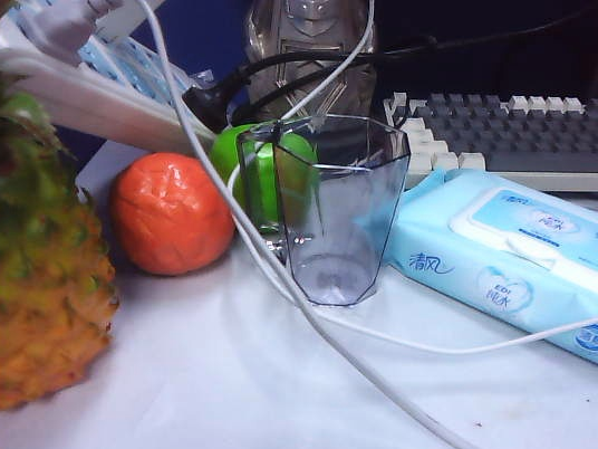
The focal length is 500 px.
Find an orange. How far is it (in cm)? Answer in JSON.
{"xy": [172, 212], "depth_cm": 30.5}
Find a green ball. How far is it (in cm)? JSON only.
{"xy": [252, 166], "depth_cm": 32.9}
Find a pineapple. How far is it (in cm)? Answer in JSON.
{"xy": [41, 245], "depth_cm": 21.2}
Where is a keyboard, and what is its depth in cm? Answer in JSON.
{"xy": [549, 129], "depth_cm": 48.6}
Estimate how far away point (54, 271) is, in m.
0.221
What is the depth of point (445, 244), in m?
0.328
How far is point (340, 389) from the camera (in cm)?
27.8
